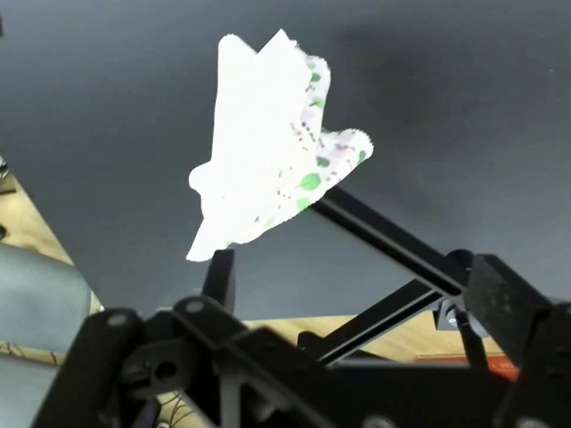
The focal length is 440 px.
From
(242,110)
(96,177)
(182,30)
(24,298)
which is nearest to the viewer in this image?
(242,110)

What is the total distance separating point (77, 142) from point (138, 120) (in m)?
0.099

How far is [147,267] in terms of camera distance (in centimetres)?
70.8

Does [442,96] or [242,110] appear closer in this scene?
[242,110]

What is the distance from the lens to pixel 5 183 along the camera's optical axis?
1485 mm

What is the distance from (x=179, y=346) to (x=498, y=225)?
0.583 meters

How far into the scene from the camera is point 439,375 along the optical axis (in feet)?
0.312

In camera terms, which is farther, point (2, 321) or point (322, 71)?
point (2, 321)

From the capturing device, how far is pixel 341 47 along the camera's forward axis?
473mm

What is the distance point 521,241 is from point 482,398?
598 millimetres

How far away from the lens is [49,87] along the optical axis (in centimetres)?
53.0

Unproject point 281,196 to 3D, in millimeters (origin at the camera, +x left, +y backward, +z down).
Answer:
(3, -293, -12)

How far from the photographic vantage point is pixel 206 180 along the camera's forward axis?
0.954 feet

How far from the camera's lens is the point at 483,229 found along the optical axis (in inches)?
23.84

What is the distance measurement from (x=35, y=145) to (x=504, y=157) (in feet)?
1.990

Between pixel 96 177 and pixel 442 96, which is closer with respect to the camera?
pixel 442 96

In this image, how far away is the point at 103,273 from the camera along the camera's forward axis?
72.7 cm

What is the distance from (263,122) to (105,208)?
43.5 centimetres

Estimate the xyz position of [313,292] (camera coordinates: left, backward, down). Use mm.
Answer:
(-45, -712, 129)

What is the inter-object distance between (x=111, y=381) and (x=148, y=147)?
1.702 ft

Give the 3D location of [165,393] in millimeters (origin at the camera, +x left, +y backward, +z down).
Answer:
(32, -115, 48)

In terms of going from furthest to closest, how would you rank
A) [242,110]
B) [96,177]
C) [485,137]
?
[96,177]
[485,137]
[242,110]

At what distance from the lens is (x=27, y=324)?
1266 millimetres
